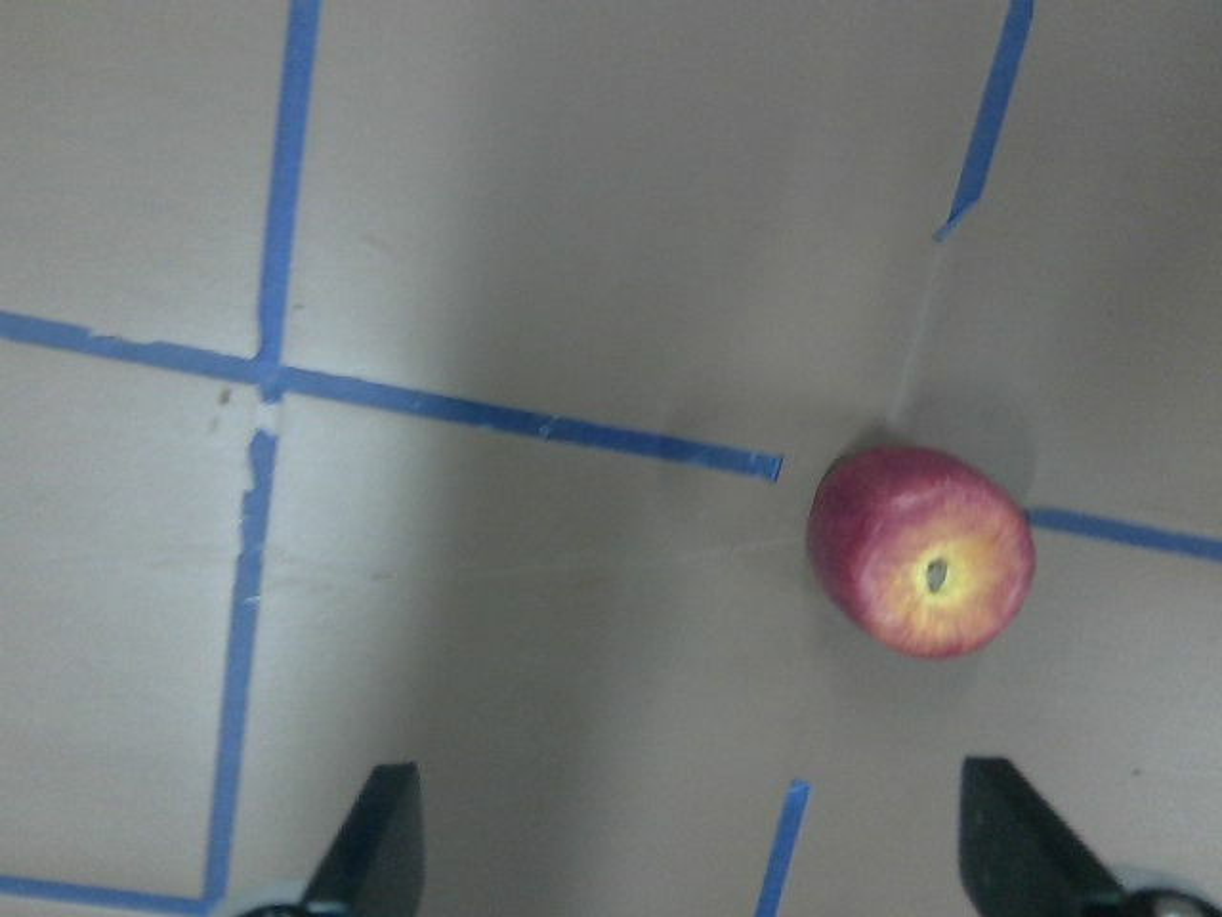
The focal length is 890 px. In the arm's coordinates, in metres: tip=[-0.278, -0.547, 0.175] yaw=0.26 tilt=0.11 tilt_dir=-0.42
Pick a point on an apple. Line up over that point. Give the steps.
Apple: at (923, 553)
Where the gripper would land: (609, 520)
Gap right in the image ≈ 0.102 m
Gap up in the image ≈ 0.001 m
Image right, in the arm's axes = (cos(yaw), sin(yaw)) = (cos(0.26), sin(0.26)) = (0.966, 0.257)
Image up, in the arm's axes = (-sin(yaw), cos(yaw)) = (-0.257, 0.966)
Move = gap right * image right + gap up * image up = 0.102 * (0.966, 0.257) + 0.001 * (-0.257, 0.966) = (0.098, 0.027) m
New position = tip + move = (-0.278, -0.547) + (0.098, 0.027) = (-0.180, -0.520) m
Length of the move = sqrt(0.098^2 + 0.027^2) = 0.102 m
Lined up to begin with (within 0.02 m)? 0.102 >= 0.02, so no
